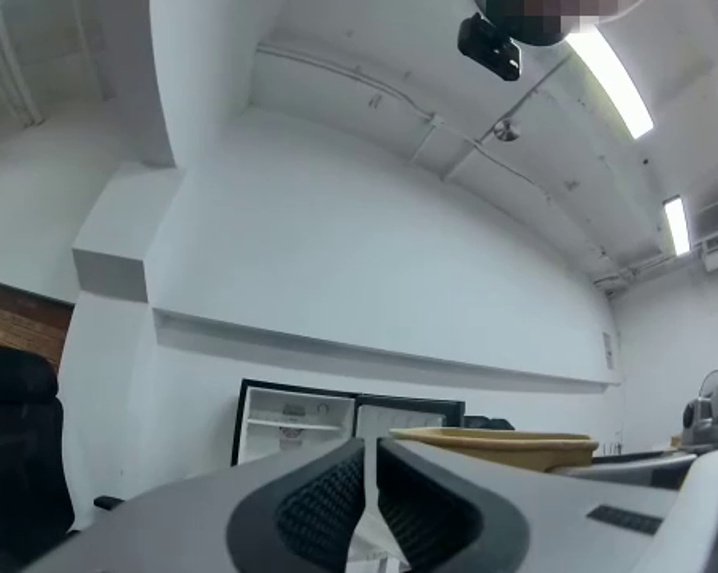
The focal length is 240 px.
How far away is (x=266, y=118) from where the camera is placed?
155.4 centimetres

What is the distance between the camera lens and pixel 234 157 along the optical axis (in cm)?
133.0

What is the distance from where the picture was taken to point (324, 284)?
1.24 meters

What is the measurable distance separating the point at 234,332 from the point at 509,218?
2676 millimetres

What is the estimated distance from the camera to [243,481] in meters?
0.06

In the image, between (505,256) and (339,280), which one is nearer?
(339,280)

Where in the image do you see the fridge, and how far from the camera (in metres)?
[280, 426], 0.734 metres

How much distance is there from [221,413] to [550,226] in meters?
3.37

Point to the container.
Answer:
(497, 445)

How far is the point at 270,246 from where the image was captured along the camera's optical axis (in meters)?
1.21

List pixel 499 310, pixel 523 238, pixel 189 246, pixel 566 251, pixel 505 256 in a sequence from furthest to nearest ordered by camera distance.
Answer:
1. pixel 566 251
2. pixel 523 238
3. pixel 505 256
4. pixel 499 310
5. pixel 189 246

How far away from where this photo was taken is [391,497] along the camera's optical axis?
7.8 centimetres

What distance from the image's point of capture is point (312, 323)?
113.4 cm

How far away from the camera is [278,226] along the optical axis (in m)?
1.27

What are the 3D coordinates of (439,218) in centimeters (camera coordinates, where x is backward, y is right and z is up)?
(-180.3, 61.3, 53.9)

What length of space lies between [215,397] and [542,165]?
9.950ft

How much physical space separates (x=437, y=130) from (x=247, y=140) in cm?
133.1

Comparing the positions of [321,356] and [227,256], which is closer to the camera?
[227,256]

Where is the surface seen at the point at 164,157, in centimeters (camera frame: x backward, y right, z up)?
(-93.5, -92.8, 65.6)
